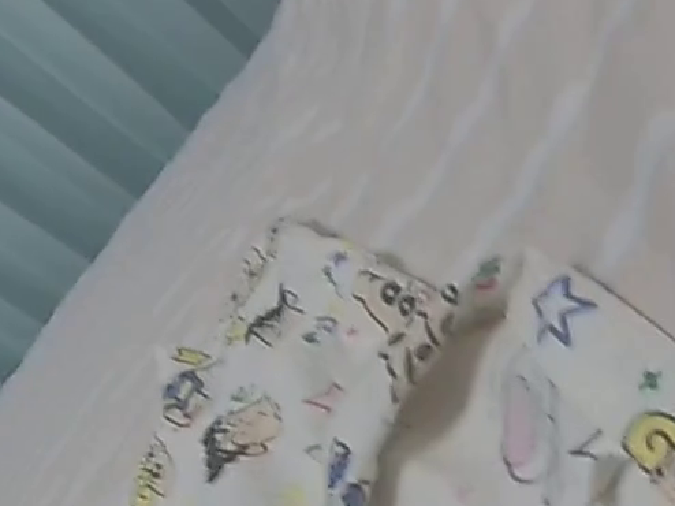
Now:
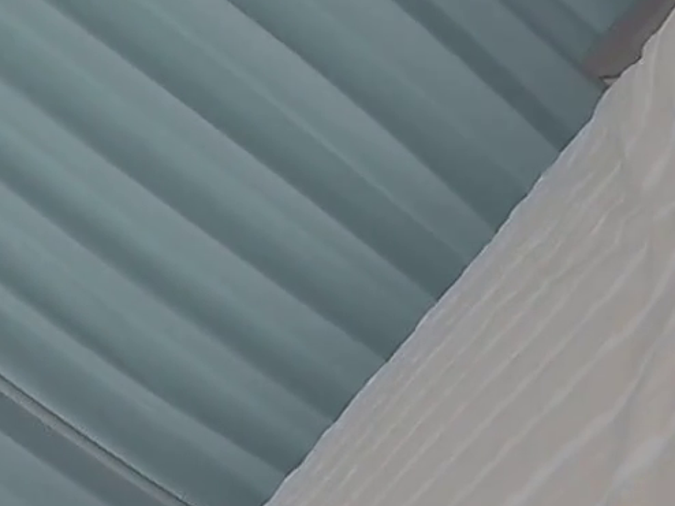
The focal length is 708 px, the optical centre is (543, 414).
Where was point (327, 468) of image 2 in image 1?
[41, 351]
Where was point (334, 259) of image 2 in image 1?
[46, 171]
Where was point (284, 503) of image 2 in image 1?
[11, 395]
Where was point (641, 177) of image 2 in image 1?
[280, 69]
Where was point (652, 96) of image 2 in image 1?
[292, 6]
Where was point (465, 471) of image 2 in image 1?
[136, 301]
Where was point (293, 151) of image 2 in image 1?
[8, 68]
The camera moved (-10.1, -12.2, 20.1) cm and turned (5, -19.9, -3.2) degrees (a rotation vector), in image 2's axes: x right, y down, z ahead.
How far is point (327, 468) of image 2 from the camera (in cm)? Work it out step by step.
Match in image 1: (41, 351)
Lens distortion: too large to triangulate
Depth by eye: about 104.8 cm
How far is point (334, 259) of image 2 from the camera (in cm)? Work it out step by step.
Match in image 1: (46, 171)
Lens distortion: too large to triangulate
Depth by eye: about 141.5 cm
